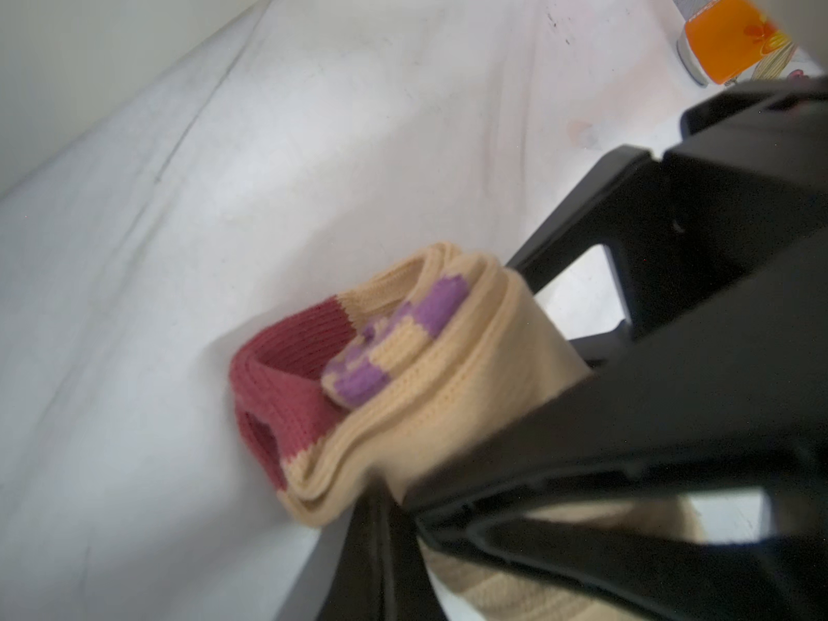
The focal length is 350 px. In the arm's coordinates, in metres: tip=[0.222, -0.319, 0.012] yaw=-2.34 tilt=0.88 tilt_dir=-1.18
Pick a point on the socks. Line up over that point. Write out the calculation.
Socks: pixel (400, 387)
Spot straight below the gripper: (378, 503)
Gap right in the picture ≈ -0.011 m, ignoring height (the point only appears right of the landing spot because of the viewpoint)
Gap up in the picture ≈ 0.026 m
Picture right, in the arm's axes = (cos(yaw), sin(yaw)) = (cos(-2.34), sin(-2.34)) = (-0.696, -0.718)
Picture up, in the arm's axes = (-sin(yaw), cos(yaw)) = (0.718, -0.696)
Move = gap right × picture right + gap up × picture up = -0.011 × (-0.696, -0.718) + 0.026 × (0.718, -0.696) = (0.026, -0.010) m
Target = tip + move = (0.222, -0.319) + (0.026, -0.010) = (0.248, -0.329) m
Length of the move = √(0.026² + (-0.010)²) = 0.028 m
Lined up before moving (within 0.02 m)? 0.028 ≥ 0.02, so no
